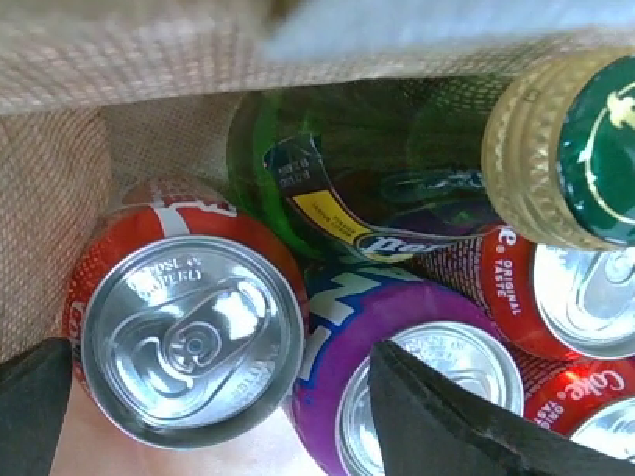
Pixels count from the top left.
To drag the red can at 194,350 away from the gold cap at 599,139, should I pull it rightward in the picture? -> No.
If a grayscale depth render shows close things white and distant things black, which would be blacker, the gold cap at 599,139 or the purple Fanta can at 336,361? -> The purple Fanta can.
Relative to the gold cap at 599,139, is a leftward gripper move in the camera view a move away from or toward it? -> Away from.
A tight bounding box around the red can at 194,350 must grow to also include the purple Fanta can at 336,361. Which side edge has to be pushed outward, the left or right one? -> Right.
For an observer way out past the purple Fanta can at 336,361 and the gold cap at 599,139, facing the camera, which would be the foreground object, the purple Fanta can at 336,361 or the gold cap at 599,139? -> The purple Fanta can.
